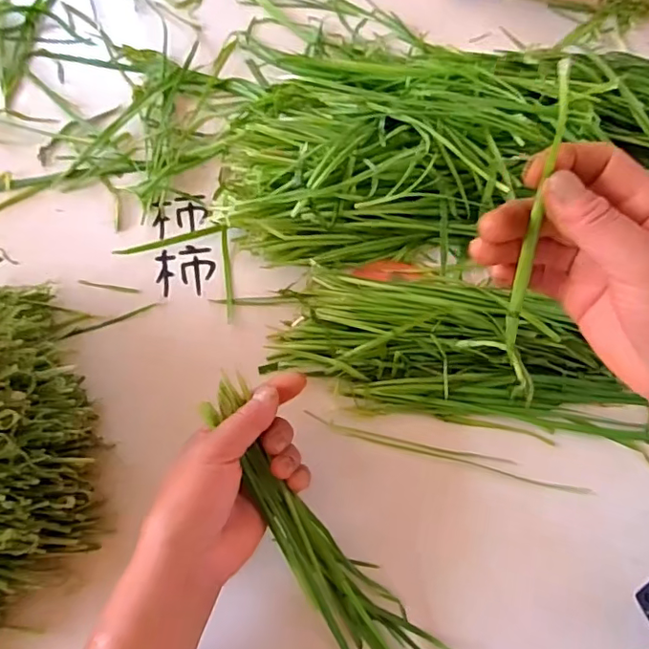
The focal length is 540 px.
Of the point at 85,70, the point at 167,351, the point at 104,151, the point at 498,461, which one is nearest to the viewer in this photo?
the point at 498,461

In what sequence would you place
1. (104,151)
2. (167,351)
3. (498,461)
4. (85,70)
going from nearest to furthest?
(498,461) → (167,351) → (104,151) → (85,70)

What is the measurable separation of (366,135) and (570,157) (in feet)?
0.807

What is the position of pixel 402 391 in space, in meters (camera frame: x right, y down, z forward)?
(0.058, 0.052, 0.389)

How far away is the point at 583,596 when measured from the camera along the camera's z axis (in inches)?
13.13

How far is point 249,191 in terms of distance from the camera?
1.469 ft

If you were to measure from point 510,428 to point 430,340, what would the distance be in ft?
0.288

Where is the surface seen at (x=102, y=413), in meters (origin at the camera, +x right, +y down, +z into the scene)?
(-0.158, 0.068, 0.392)

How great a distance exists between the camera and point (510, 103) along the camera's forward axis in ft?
1.616

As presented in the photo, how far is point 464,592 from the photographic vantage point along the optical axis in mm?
337

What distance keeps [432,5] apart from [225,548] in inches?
24.50

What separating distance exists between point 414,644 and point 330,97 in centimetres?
44.5

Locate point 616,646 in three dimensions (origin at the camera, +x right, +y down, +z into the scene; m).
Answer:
(0.190, 0.211, 0.316)

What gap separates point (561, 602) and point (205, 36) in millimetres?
615

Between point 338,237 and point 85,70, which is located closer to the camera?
point 338,237

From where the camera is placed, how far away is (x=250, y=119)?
1.637 ft

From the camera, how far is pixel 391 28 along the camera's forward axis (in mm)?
620

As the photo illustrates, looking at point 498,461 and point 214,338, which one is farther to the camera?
point 214,338

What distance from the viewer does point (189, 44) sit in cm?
59.5

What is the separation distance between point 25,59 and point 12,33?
0.134 feet

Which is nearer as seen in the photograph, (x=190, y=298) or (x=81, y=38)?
(x=190, y=298)

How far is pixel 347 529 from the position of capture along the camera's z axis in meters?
0.350

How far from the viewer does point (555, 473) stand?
0.369 m
